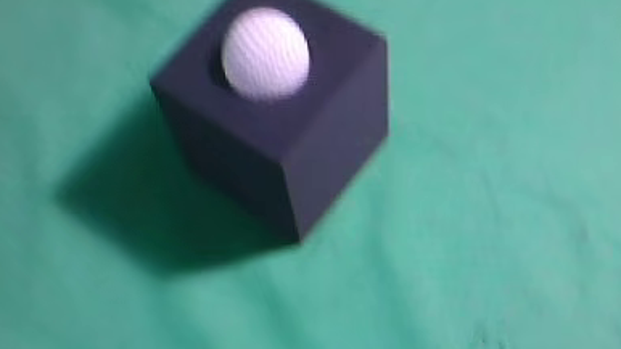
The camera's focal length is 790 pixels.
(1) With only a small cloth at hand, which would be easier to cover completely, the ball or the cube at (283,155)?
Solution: the ball
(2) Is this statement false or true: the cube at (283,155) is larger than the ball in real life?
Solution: true
